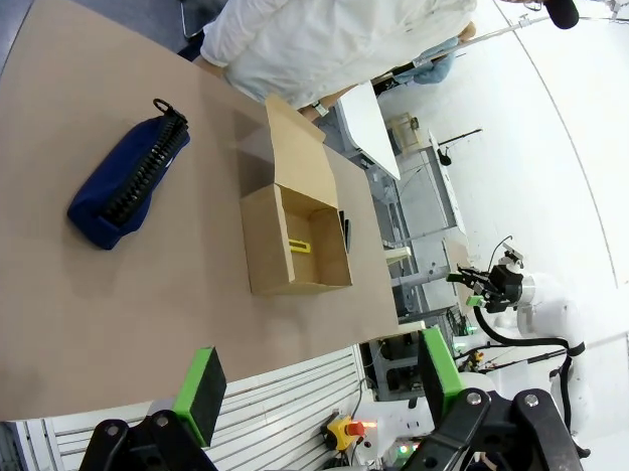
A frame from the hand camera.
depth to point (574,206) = 3458 mm.
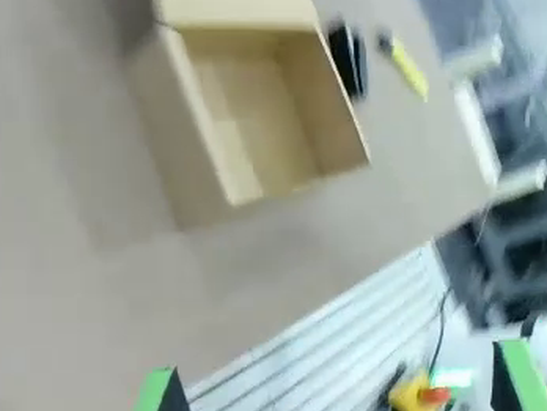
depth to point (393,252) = 806 mm.
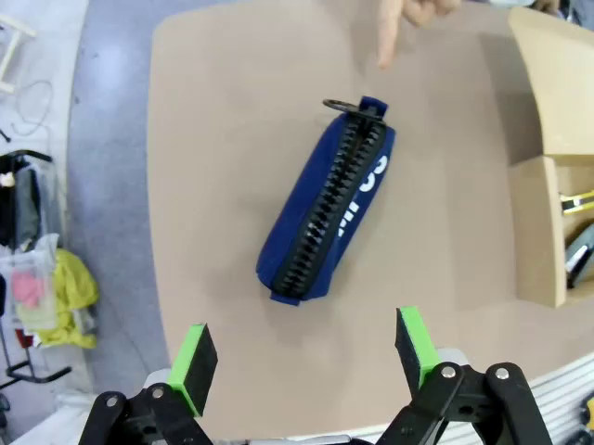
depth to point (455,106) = 391 mm.
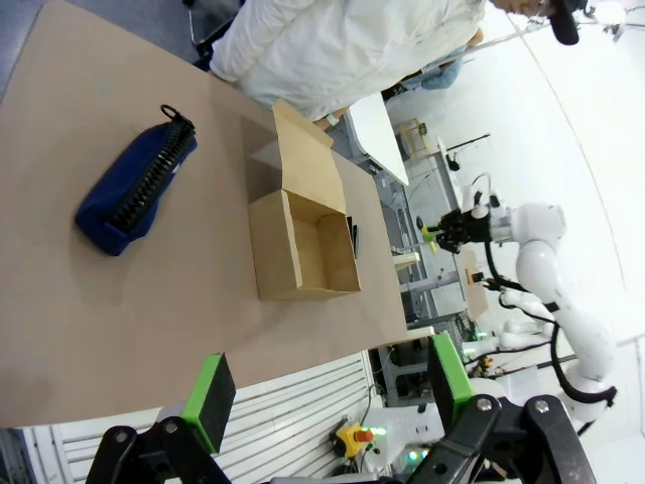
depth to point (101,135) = 429 mm.
